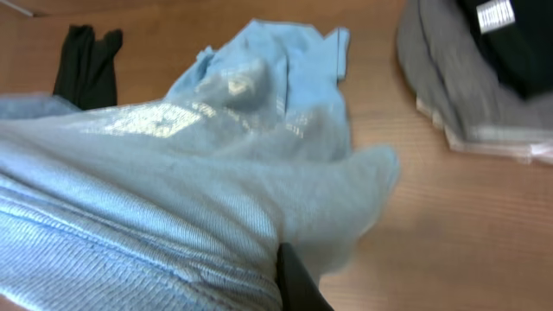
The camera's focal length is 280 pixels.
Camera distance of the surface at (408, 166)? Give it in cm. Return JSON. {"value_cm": 44.0}
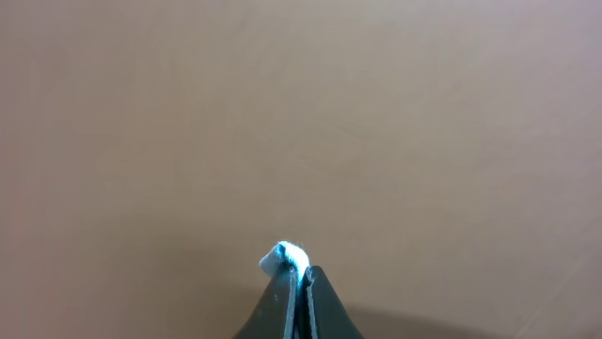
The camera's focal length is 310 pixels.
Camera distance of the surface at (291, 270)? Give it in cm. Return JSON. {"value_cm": 8.5}
